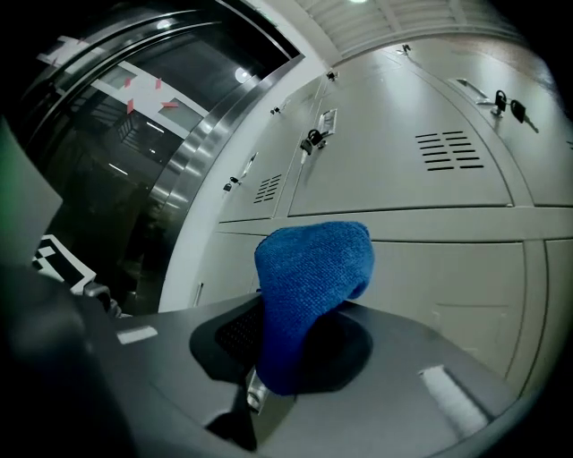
Q: i need the depth for pixel <366, 234>
Tell me briefly.
A: Somewhere near 3.3 inches.
Q: Let me know the depth of pixel <379, 237>. Tell me briefly.
A: I'd estimate 4.2 inches.
Q: What's the camera's distance to pixel <249, 111>? Tell me briefly.
A: It's about 20.6 inches away.
Q: For this image, determine the depth of pixel <245, 197>. Tell me briefly.
A: About 13.4 inches from the camera.
Q: Distance between pixel <343, 180> and pixel <249, 111> please
Tell me briefly.
A: 26.3 inches or so.
